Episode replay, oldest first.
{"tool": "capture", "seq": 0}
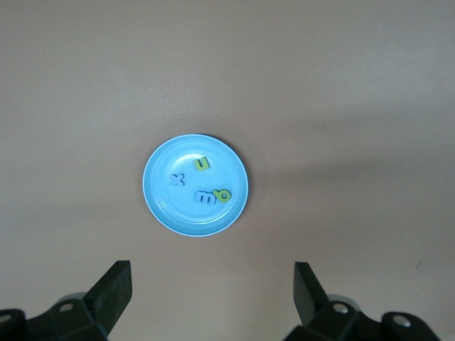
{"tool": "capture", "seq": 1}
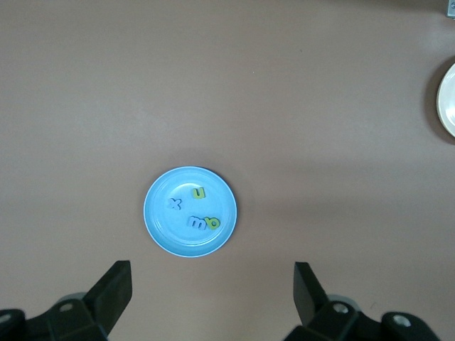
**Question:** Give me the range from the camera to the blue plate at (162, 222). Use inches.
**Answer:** 24.0 in.

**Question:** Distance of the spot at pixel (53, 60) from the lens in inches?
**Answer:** 22.7 in.

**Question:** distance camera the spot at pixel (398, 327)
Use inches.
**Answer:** 3.6 in.

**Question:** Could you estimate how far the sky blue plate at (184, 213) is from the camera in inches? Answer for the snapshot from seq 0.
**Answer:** 21.7 in.

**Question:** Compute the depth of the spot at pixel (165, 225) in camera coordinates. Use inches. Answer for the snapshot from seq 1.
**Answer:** 24.1 in.

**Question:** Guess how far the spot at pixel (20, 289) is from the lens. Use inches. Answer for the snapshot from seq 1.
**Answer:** 24.9 in.

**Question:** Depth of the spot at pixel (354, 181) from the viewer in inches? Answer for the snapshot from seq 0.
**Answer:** 20.8 in.

